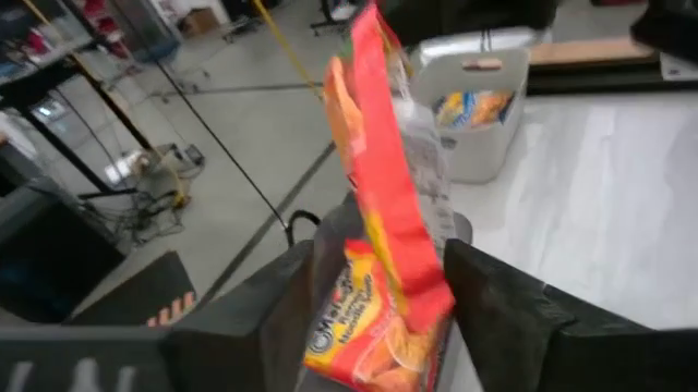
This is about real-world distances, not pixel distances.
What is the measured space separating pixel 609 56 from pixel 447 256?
1.842 feet

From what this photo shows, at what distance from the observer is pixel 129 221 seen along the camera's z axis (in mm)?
2142

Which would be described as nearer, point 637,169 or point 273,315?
point 273,315

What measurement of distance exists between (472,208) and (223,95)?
11.601ft

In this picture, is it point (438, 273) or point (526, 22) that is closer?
point (438, 273)

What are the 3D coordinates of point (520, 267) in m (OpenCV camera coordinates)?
(0.154, 0.062, 0.321)

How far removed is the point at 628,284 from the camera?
27.9 centimetres

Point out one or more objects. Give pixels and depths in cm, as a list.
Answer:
- white bin (486, 103): 45.7 cm
- pale counter (590, 186): 36.0 cm

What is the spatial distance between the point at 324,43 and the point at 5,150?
2730mm

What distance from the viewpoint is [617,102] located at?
43.8 centimetres

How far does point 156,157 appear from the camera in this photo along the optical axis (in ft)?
8.14

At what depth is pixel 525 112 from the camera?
0.48 m

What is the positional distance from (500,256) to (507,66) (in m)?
0.28

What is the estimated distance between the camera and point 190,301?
1578mm

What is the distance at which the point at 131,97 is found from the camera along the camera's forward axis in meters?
3.57

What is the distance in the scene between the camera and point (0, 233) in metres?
1.55

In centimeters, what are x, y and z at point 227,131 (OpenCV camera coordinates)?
(-98.4, -54.0, 278.8)

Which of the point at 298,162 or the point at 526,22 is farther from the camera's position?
the point at 298,162
